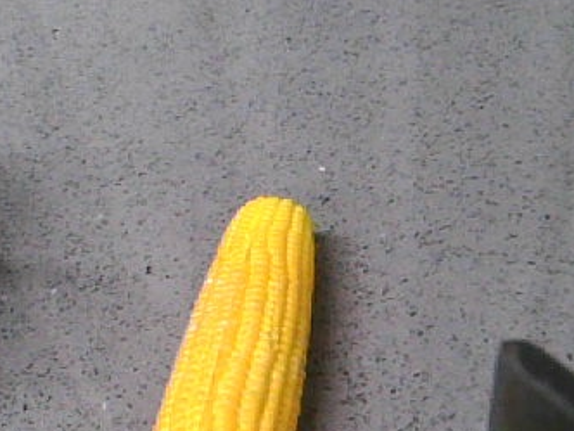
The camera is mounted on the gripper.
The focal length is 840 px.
Question: If you measured straight from the surface at x=85, y=139 to the surface at x=68, y=269 with a ruler, what would you get? [m] Format: JSON
Answer: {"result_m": 0.101}

Question: What's the camera's distance to the surface at x=235, y=267? [m] Format: JSON
Answer: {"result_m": 0.350}

Question: Depth estimate for the surface at x=80, y=293, please. [m] Format: JSON
Answer: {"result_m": 0.408}

Question: Figure out the depth difference between the surface at x=346, y=25 and the closer surface at x=229, y=329
[m] Format: JSON
Answer: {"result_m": 0.221}

Question: If I'm looking through this camera, how far away is the surface at x=85, y=139? [m] Format: JSON
Answer: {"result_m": 0.491}

Question: How far from the camera would you say the surface at x=68, y=269 is? [m] Format: JSON
Answer: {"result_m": 0.421}

Question: Checking: how far is the surface at x=502, y=317 from my camera right now? [m] Format: JSON
Answer: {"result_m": 0.377}

